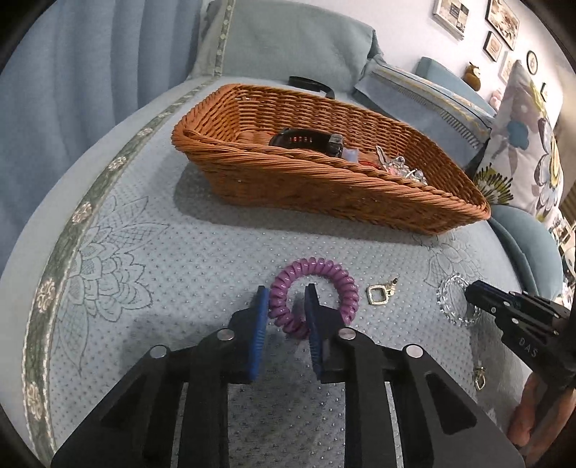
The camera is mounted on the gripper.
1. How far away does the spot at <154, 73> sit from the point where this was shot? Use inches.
Roughly 17.8 in from the viewpoint.
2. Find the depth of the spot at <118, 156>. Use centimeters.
I'd say 19.9 cm.
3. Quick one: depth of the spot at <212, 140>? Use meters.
Its depth is about 0.108 m.
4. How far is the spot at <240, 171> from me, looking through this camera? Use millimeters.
I'd say 124 mm.
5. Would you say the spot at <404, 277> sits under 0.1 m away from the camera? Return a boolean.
False
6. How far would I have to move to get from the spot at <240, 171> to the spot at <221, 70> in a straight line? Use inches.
approx 36.9 in
